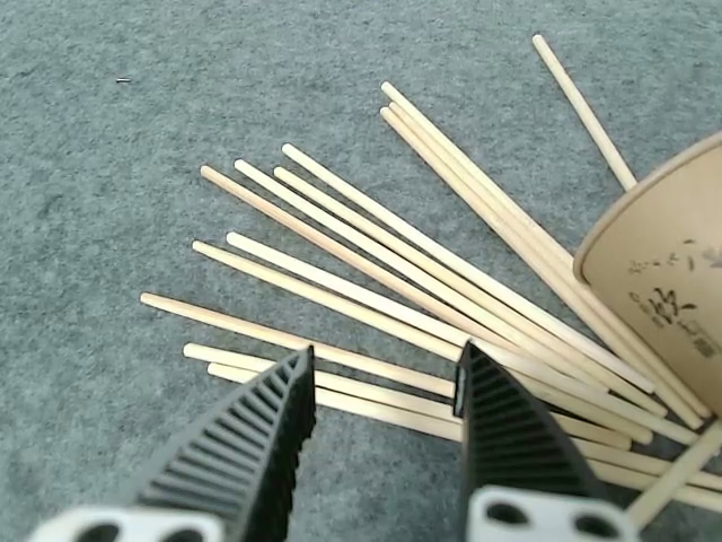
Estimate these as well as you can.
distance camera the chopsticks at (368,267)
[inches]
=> roughly 8.3 in
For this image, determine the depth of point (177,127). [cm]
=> roughly 27.9 cm
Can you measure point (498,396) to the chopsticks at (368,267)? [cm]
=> roughly 11.3 cm
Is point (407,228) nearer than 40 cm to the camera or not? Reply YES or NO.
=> YES
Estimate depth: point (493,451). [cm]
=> roughly 8.8 cm
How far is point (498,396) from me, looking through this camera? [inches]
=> roughly 4.1 in
